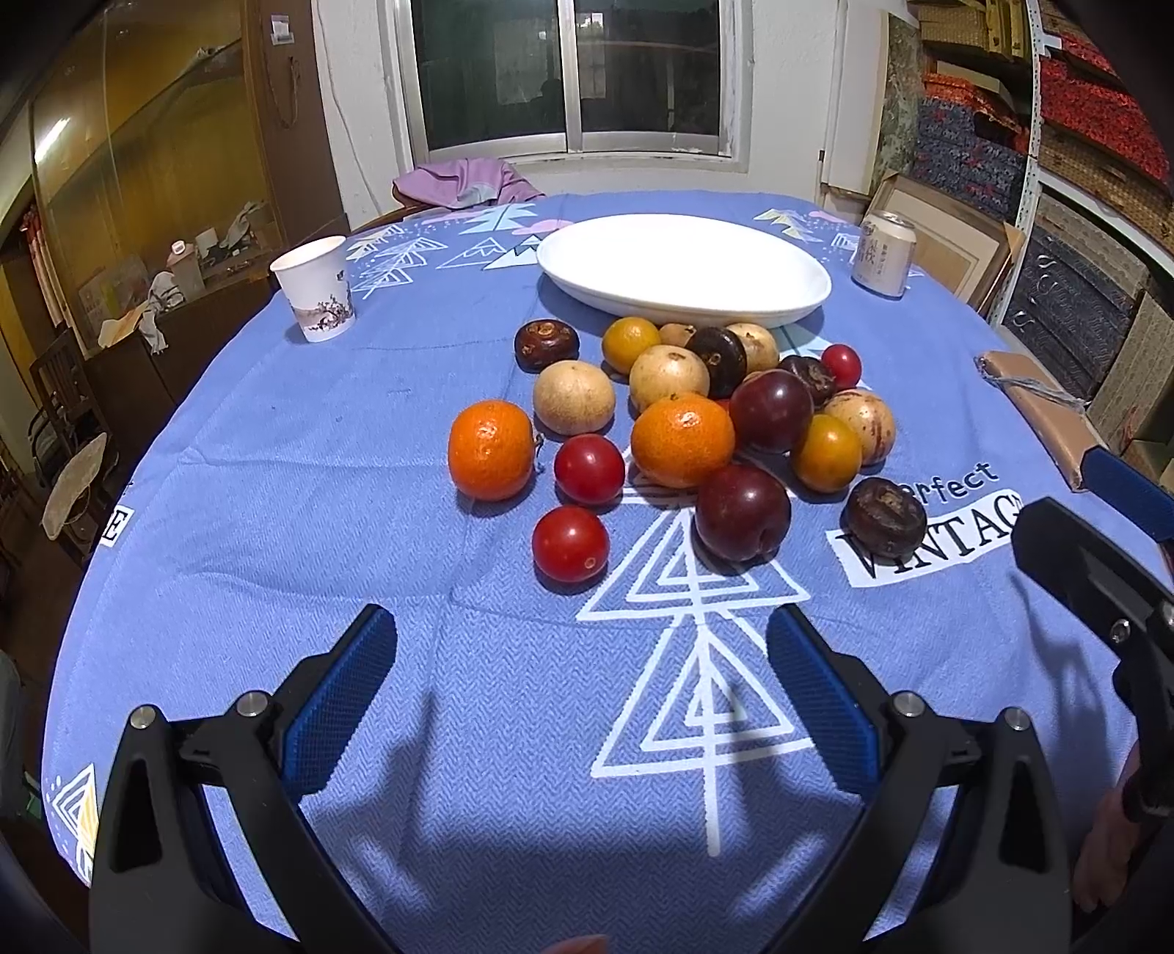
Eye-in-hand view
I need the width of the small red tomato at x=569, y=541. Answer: Best guess: 30 millimeters.
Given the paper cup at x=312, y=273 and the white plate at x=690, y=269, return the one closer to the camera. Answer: Pretty sure it's the paper cup.
